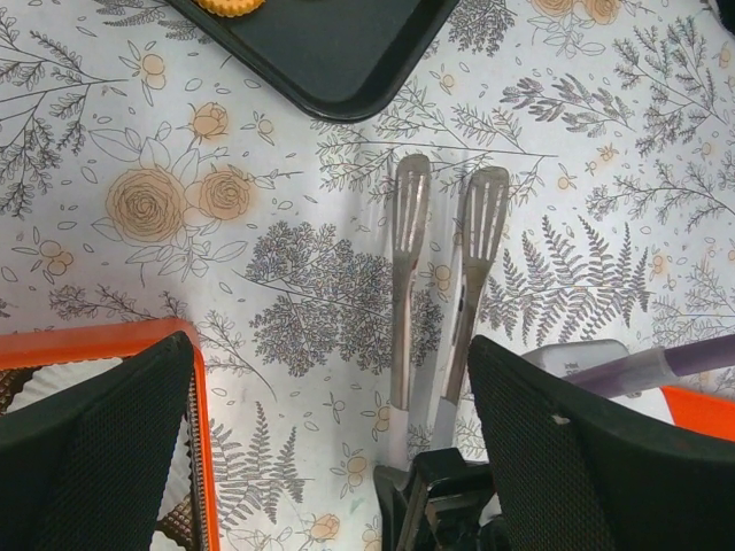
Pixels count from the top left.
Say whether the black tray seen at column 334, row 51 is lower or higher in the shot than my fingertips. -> The black tray seen at column 334, row 51 is higher in the shot.
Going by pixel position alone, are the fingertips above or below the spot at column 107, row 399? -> The fingertips appear above the spot at column 107, row 399 in the photo.
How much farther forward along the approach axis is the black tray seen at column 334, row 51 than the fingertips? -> 19.5 cm in the pointing direction.
